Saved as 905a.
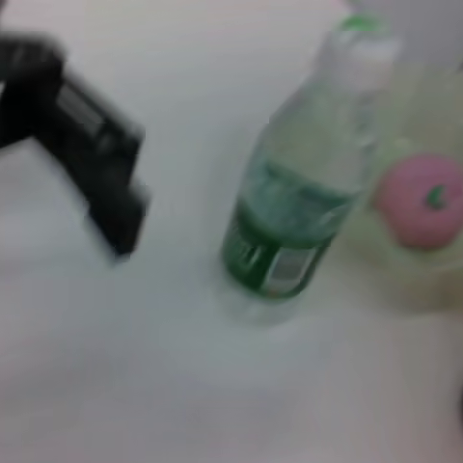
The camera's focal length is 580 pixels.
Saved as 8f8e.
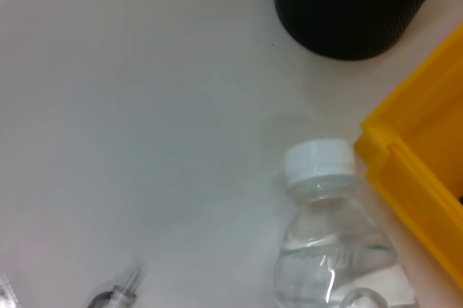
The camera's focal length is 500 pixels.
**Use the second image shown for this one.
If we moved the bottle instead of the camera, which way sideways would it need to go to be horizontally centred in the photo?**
left

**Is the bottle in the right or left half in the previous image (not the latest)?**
right

